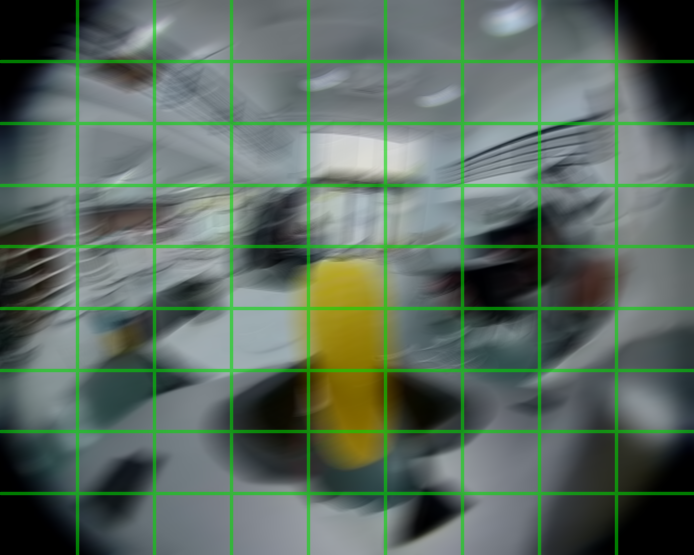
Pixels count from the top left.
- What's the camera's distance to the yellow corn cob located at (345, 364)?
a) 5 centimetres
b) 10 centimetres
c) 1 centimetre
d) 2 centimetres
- b) 10 centimetres
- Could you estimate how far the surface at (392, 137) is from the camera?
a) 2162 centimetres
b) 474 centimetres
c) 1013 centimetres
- b) 474 centimetres
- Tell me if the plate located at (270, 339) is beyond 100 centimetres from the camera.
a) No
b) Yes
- a) No
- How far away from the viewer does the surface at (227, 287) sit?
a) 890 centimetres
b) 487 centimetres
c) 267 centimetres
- c) 267 centimetres
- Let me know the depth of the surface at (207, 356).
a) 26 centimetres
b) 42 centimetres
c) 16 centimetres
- b) 42 centimetres
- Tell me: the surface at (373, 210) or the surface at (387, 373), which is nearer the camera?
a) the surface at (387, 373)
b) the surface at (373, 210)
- a) the surface at (387, 373)
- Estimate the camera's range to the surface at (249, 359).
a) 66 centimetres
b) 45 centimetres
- b) 45 centimetres
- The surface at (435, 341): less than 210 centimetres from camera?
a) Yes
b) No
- a) Yes
